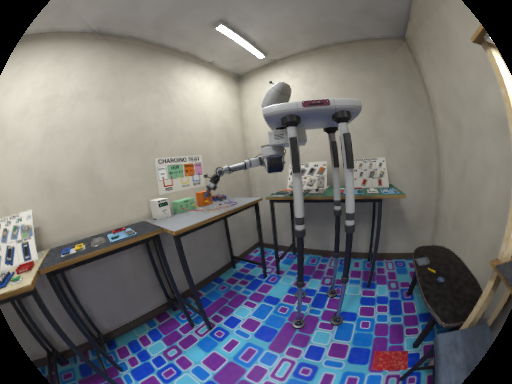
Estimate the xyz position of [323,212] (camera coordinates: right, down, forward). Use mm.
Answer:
(753, 229, 1779)

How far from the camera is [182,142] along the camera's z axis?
1395 millimetres

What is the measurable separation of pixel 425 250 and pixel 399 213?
0.584 m

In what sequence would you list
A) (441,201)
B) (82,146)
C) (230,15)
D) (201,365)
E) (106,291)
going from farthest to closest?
(441,201) → (230,15) → (106,291) → (82,146) → (201,365)

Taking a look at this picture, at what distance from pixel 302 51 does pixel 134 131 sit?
198.7cm

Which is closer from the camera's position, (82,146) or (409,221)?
(82,146)

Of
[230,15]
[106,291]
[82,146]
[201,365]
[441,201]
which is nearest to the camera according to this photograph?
[201,365]

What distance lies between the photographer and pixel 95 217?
765 mm

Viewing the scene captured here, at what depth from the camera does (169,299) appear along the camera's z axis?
1067 millimetres

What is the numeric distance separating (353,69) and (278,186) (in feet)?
5.410

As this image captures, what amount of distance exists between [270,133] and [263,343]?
1.316 metres

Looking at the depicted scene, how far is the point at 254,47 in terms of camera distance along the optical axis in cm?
135.4

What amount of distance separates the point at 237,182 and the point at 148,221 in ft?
3.897

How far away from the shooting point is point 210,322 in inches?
40.31

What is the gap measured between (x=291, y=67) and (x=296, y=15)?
740mm

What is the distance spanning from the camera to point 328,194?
125.7 centimetres

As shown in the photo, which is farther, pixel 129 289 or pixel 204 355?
pixel 129 289

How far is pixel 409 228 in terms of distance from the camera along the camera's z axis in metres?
1.235

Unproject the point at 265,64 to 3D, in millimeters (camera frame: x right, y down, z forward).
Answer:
(125, -1675, 1788)

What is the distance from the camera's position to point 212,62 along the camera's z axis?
159.0 centimetres

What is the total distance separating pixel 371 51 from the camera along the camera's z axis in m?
1.068

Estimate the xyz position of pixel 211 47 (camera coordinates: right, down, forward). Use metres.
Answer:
(-0.473, -1.537, 1.297)
